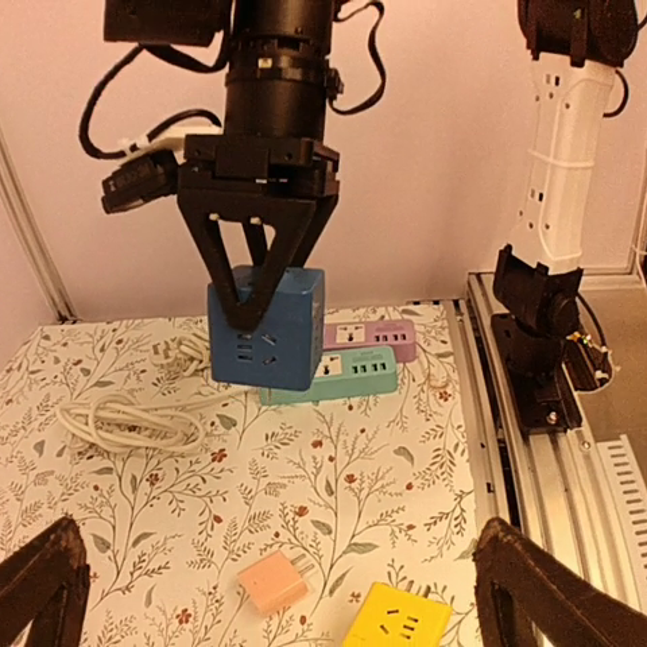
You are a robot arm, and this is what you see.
Prompt: Which wording, closer to or farther from, turns 'the blue cube plug @ (x=278, y=356) is ___ the lens than the teal power strip @ (x=361, y=371)' into a correct statement?
A: closer to
B: farther from
Response: A

Prompt: If the robot's rightward approach in the camera view was meant to end in line with the teal power strip @ (x=361, y=371), which error did it make, stopped short or overshot?
A: stopped short
B: overshot
Response: A

Prompt: First claim: the blue cube plug @ (x=278, y=356) is not nearer the camera than the teal power strip @ (x=361, y=371). Second claim: the teal power strip @ (x=361, y=371) is not nearer the camera than the blue cube plug @ (x=278, y=356). Which is accurate, the first claim or the second claim?
A: the second claim
B: the first claim
Response: A

